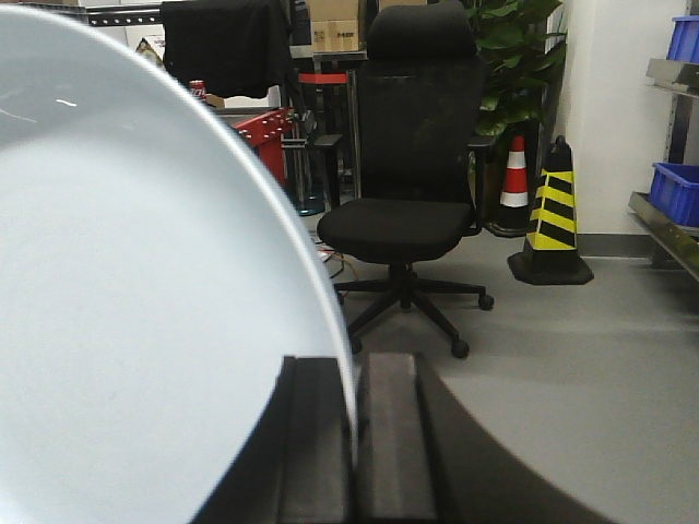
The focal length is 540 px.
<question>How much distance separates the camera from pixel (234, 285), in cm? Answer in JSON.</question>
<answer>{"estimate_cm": 15.0}</answer>
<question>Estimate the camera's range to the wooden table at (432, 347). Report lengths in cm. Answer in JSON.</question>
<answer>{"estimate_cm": null}</answer>
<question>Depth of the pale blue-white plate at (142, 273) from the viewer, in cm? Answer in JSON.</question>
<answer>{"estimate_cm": 15.8}</answer>
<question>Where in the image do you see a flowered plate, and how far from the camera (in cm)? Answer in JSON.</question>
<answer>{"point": null, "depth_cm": null}</answer>
